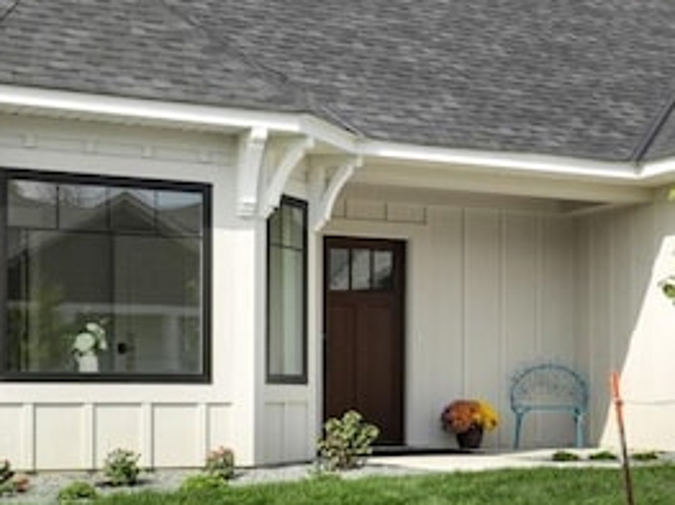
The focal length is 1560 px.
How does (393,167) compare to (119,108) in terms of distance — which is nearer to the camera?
(119,108)

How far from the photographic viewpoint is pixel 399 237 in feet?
51.1

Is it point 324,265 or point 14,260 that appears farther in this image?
point 324,265

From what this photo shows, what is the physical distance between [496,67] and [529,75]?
361 mm

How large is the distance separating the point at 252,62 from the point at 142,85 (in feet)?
4.20

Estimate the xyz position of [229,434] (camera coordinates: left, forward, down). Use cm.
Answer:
(87, 1282, 148)

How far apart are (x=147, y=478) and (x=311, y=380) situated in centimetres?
225

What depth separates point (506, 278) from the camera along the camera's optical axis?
16.1 meters

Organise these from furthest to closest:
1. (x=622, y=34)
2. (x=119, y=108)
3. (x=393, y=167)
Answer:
(x=622, y=34) > (x=393, y=167) > (x=119, y=108)

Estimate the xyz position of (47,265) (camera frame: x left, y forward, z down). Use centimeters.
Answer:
(225, 1241, 10)

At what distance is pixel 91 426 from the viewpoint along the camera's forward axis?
12.4 m

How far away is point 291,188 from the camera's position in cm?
1361

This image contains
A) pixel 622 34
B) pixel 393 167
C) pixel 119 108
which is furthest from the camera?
pixel 622 34

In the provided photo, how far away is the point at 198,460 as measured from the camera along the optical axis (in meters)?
12.7

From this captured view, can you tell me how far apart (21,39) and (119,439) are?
3.22 m

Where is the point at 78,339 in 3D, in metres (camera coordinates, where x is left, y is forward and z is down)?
(2.03, 12.50, 0.68)

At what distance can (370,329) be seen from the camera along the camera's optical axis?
51.3 feet

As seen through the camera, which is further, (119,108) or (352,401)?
(352,401)

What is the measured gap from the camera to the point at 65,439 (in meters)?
12.3

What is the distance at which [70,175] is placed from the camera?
12.4m

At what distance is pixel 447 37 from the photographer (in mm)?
16148

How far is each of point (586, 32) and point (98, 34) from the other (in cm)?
635

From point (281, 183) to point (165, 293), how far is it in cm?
129
